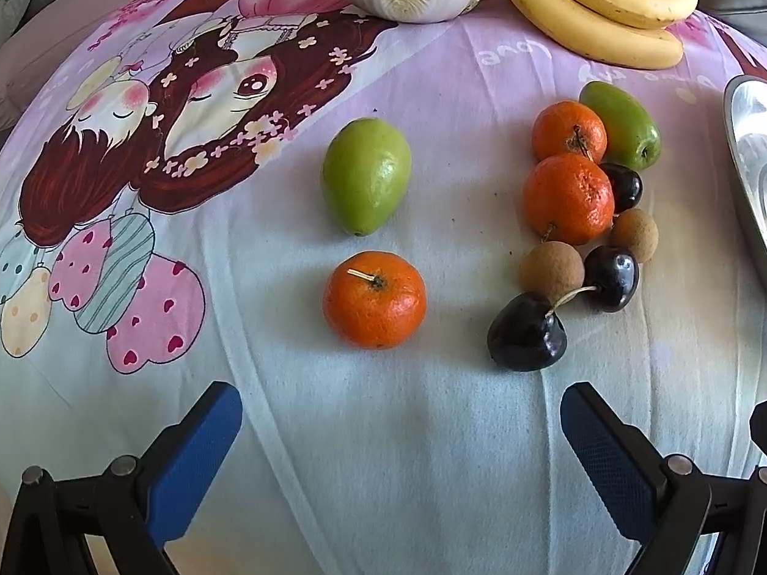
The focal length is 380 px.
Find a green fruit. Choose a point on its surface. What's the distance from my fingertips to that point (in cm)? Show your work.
Where the fingertips would meet: pixel (399, 375), depth ≈ 13.1 cm
Green fruit: pixel (369, 159), depth ≈ 14.5 cm
Ahead = object depth - fingertip depth = 14.5 - 13.1 = 1.4 cm
Right of the fingertips ≈ -1.2 cm
Down from the fingertips ≈ -8.2 cm
Straight-line distance = √(ahead² + right² + down²) = √(1.4² + (-1.2)² + (-8.2)²) = 8.4 cm
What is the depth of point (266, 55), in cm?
21.5
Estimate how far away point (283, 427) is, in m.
0.135
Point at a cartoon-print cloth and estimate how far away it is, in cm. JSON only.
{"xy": [151, 245], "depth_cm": 17.1}
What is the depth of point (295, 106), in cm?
19.7
